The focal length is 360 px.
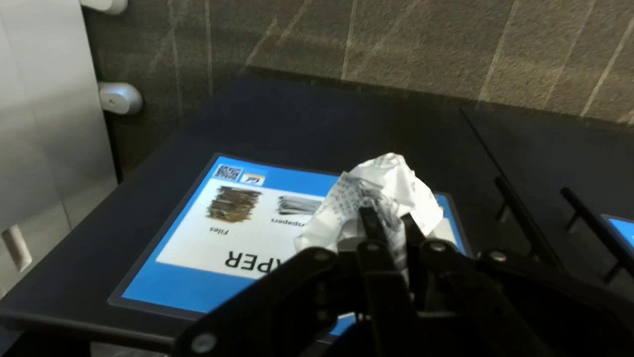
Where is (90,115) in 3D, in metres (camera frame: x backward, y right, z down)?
(-0.898, -0.563, -0.161)

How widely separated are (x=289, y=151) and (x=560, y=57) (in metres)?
0.653

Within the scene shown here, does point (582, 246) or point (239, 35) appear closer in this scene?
point (582, 246)

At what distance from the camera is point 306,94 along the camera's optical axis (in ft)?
2.238

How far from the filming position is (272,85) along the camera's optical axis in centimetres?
70.0

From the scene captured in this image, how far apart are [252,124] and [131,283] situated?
0.315 meters

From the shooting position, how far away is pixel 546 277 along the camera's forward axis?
4.29 inches

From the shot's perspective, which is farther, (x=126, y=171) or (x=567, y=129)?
(x=126, y=171)

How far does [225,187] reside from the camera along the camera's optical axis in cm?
39.7

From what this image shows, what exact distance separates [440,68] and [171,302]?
0.731 meters

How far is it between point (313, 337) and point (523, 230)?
33.9 cm

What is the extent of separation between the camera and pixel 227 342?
0.274ft

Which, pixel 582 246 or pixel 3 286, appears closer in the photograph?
pixel 582 246

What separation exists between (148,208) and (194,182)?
6.0 cm

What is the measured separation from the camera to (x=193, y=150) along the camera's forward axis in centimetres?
45.5

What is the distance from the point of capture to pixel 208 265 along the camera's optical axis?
0.301 m

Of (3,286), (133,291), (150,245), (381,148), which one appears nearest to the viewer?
(133,291)

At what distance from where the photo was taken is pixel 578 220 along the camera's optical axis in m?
0.426

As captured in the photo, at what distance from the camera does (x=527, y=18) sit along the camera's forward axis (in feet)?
2.393

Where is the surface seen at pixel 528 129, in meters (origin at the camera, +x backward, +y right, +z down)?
(-0.675, 0.390, -0.095)

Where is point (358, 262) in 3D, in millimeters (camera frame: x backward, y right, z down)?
(-117, 13, 26)

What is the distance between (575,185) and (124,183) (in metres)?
0.577

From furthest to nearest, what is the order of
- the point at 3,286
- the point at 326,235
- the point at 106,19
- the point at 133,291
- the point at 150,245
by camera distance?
1. the point at 106,19
2. the point at 3,286
3. the point at 150,245
4. the point at 133,291
5. the point at 326,235
